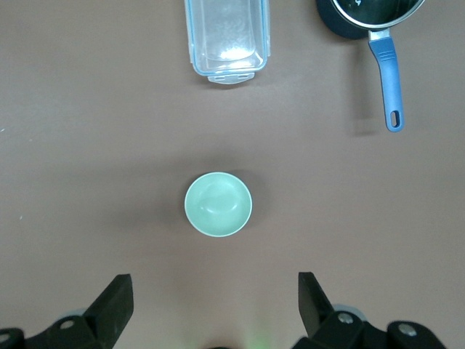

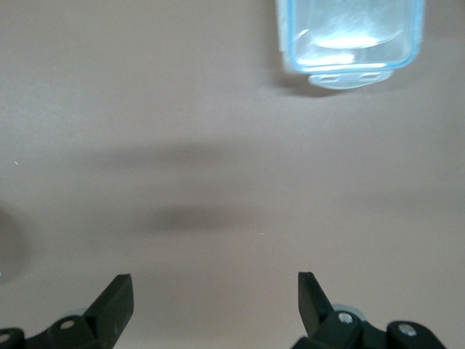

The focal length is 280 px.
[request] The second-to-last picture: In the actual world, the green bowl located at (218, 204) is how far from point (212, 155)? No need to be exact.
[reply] About 11 centimeters.
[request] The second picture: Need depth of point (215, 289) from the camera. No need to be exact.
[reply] About 41 centimeters.
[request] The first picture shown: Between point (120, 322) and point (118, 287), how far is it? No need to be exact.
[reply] About 2 centimeters.
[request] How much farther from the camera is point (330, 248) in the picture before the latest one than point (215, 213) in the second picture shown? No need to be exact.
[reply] 24 centimeters.
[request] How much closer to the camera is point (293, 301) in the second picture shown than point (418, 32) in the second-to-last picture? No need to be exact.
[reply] 13 centimeters.
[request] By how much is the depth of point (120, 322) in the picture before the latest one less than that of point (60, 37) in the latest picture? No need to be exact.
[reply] 22 centimeters.
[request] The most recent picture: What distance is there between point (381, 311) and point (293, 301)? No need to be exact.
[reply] About 13 centimeters.
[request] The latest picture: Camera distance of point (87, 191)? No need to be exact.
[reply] About 39 centimeters.
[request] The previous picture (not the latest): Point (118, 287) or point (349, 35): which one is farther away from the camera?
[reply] Point (349, 35).
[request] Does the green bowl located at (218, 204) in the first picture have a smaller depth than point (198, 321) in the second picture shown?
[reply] No.
